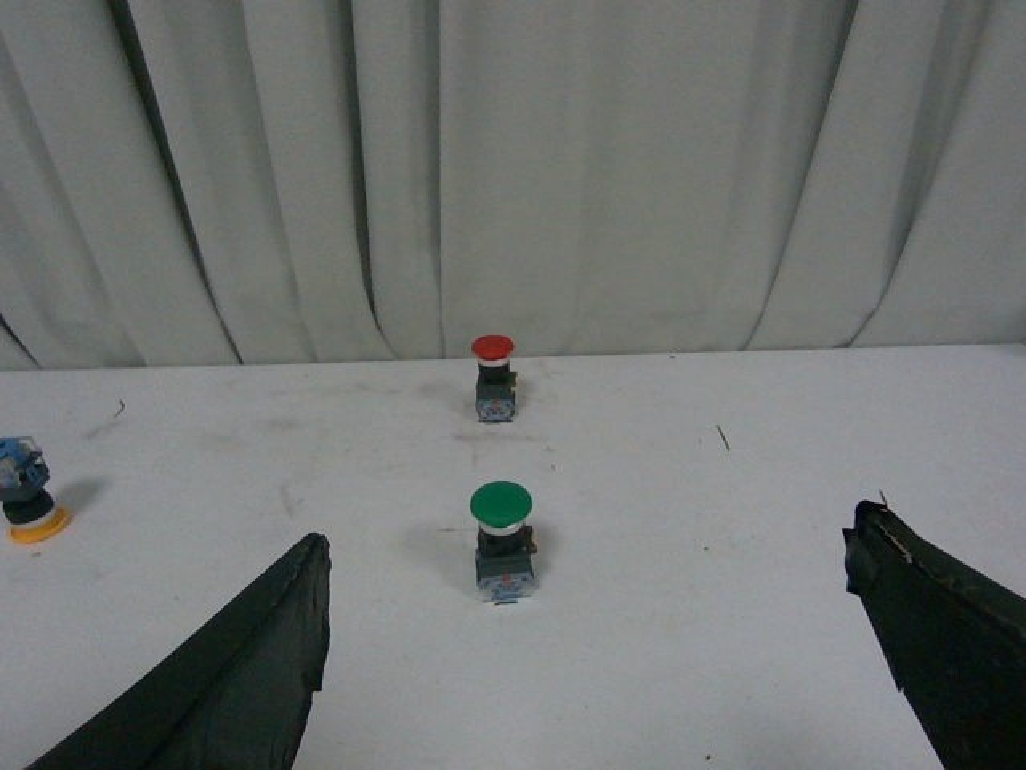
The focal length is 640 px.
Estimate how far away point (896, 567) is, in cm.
8.9
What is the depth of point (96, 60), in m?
0.528
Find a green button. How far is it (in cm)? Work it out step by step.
Pixel: (500, 504)
Edges: (470, 505), (531, 505)
Span in the image = 531 - 470 = 61 px
Actual span: about 3.8 cm
Depth = focal length * actual span / span in the image = 640 * 3.8 / 61 = 39.9 cm
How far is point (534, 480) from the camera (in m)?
0.527
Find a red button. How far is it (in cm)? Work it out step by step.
Pixel: (492, 348)
Edges: (472, 348), (513, 348)
Span in the image = 513 - 472 = 41 px
Actual span: about 3.7 cm
Depth = focal length * actual span / span in the image = 640 * 3.7 / 41 = 57.8 cm
